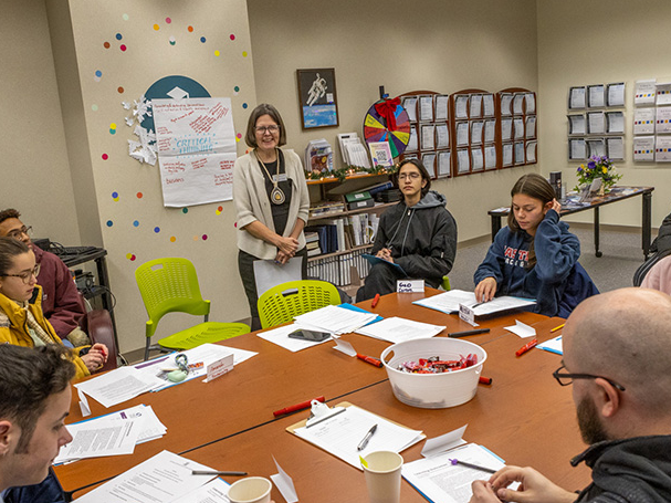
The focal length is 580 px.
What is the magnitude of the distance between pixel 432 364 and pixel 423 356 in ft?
0.23

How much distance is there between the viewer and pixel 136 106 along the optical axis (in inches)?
159

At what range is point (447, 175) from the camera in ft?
22.3

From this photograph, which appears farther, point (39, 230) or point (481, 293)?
point (39, 230)

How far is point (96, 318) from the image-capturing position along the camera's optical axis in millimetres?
3102

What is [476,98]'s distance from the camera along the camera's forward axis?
6956mm

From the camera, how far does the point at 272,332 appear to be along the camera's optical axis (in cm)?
245

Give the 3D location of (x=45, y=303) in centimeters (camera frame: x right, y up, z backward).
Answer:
(-152, -27, -302)

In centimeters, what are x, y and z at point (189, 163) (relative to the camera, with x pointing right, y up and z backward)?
(-109, 66, -433)

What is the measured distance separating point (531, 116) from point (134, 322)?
226 inches

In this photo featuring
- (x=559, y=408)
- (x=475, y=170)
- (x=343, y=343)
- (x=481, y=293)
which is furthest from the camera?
(x=475, y=170)

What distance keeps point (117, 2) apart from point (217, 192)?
148cm

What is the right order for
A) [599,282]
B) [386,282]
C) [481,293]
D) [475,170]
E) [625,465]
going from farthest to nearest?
[475,170]
[599,282]
[386,282]
[481,293]
[625,465]

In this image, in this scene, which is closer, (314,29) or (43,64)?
(43,64)

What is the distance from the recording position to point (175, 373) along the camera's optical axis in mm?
2011

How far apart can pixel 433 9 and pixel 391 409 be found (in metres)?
5.81

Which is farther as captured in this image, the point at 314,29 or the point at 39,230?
the point at 314,29

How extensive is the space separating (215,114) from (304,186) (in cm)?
101

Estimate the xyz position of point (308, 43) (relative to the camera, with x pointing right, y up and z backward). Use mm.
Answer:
(-253, 1971, -5497)

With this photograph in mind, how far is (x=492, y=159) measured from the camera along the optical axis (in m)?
7.29

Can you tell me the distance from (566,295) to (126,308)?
3.00 meters

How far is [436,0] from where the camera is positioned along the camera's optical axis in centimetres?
649

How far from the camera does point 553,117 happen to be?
771cm
